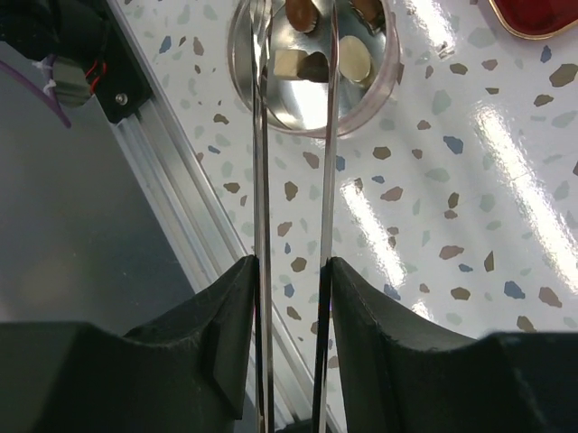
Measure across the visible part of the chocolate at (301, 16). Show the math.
Actual size ≈ 2.7 cm
Opposite edges: (286, 16), (318, 16)
Apparent size = 318 - 286 = 32 px
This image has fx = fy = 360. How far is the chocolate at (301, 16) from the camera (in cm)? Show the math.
Distance from the camera = focal length × actual size / apparent size = 360 × 2.7 / 32 = 30.4 cm
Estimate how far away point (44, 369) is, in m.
0.032
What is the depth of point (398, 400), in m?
0.060
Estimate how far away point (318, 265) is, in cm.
36.5
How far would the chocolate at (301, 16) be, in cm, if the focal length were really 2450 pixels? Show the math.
Distance from the camera = focal length × actual size / apparent size = 2450 × 2.7 / 32 = 206.7 cm
